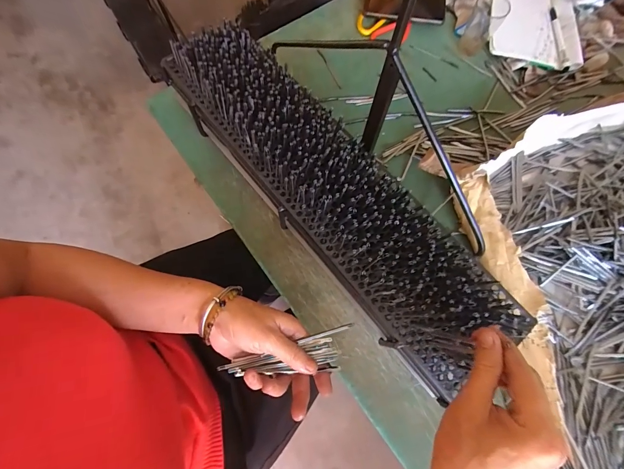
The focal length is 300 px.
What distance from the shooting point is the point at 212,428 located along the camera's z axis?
36.8cm

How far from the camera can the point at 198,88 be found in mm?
443

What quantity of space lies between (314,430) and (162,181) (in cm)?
103.8

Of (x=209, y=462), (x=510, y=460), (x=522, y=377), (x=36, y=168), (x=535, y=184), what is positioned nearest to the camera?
(x=510, y=460)

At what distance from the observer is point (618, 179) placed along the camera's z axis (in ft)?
1.598

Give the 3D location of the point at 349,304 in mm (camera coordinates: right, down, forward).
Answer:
(54, 102, 440)

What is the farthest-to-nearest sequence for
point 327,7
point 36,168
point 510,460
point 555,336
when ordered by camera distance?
point 36,168 > point 327,7 > point 555,336 > point 510,460

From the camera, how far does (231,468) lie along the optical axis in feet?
1.206

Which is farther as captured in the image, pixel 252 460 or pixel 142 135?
pixel 142 135

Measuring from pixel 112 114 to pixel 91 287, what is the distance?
1.312 m

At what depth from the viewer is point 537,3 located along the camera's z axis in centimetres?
60.8

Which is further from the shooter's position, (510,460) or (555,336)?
(555,336)

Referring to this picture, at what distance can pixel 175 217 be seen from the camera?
1146mm

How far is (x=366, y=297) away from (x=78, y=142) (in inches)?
57.13

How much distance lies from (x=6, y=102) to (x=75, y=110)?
348 millimetres

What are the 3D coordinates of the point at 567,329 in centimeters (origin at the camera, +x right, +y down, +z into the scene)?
(36.2, 13.5, 42.9)

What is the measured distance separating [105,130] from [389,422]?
1.547 m

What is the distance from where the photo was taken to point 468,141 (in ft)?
1.749

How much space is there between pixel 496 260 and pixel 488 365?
9.70 inches

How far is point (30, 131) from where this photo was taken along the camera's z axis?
1.283 meters

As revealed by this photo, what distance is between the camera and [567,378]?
406mm

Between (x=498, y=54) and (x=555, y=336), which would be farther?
(x=498, y=54)

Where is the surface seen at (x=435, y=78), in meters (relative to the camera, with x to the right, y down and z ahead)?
(0.242, -0.306, 0.593)
